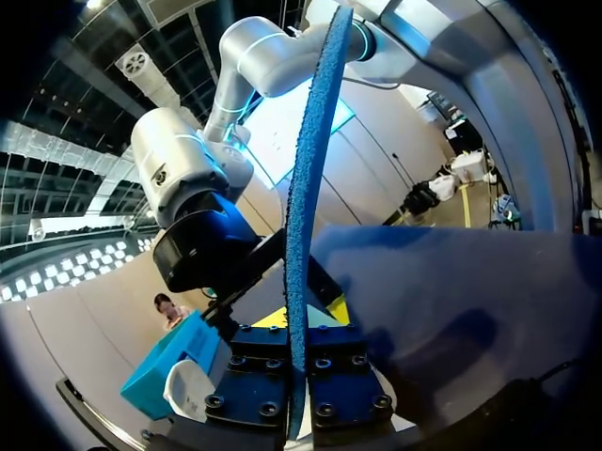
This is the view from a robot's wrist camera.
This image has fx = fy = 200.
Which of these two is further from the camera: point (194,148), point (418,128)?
Point (418,128).
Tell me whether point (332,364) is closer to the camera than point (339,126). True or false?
True.
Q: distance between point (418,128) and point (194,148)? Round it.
2.8 meters.
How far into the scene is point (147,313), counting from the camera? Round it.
1.7 meters.
